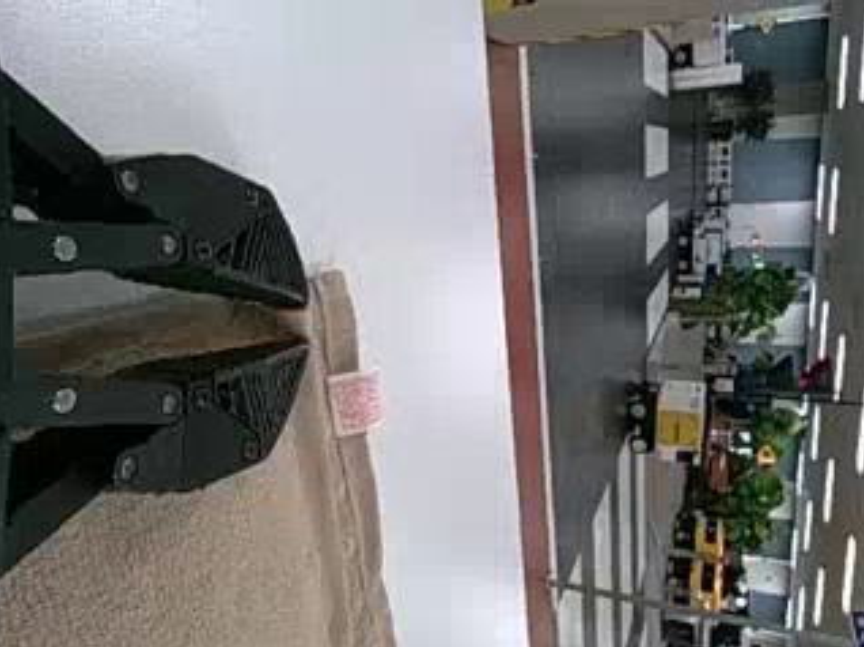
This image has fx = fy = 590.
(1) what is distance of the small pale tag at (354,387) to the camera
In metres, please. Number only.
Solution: 0.243
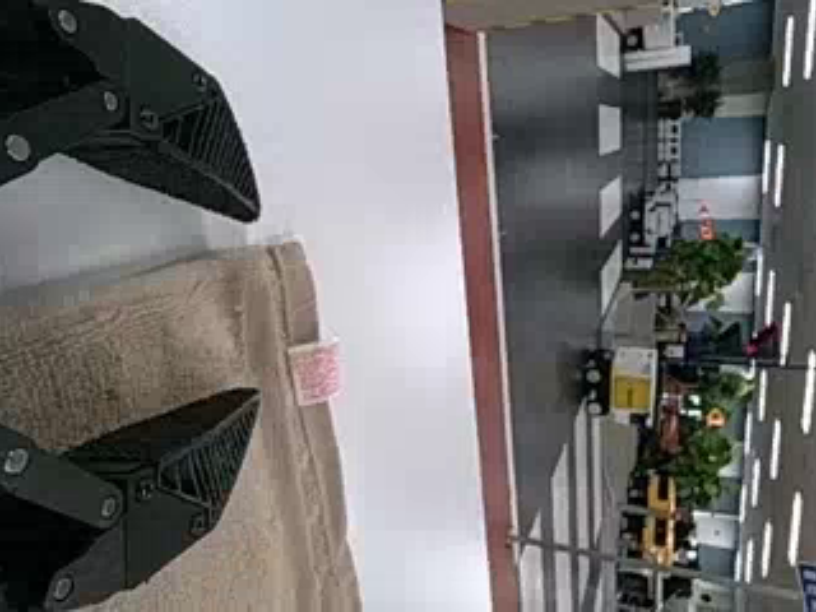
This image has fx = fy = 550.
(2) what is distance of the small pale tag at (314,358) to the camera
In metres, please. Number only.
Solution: 0.231
